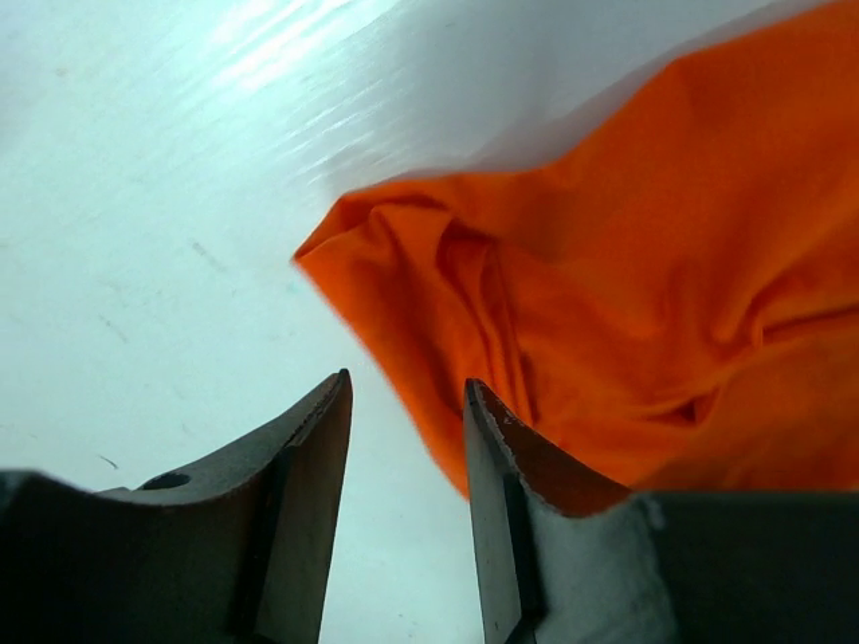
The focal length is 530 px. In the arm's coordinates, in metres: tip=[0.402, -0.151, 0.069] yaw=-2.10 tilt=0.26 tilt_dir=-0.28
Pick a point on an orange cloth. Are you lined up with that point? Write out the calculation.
Orange cloth: at (648, 289)
Where the gripper would land: (421, 297)
Error right in the picture ≈ 0.078 m
Error up in the picture ≈ 0.007 m
Picture right, in the arm's axes = (cos(yaw), sin(yaw)) = (cos(-2.10), sin(-2.10)) = (-0.505, -0.863)
Picture up, in the arm's axes = (-sin(yaw), cos(yaw)) = (0.863, -0.505)
Move = error right × picture right + error up × picture up = 0.078 × (-0.505, -0.863) + 0.007 × (0.863, -0.505) = (-0.033, -0.071) m
Goal = tip + move = (0.402, -0.151) + (-0.033, -0.071) = (0.369, -0.222) m
Length of the move = √((-0.033)² + (-0.071)²) = 0.078 m
Lined up (within 0.02 m)? 0.078 ≥ 0.02, so no
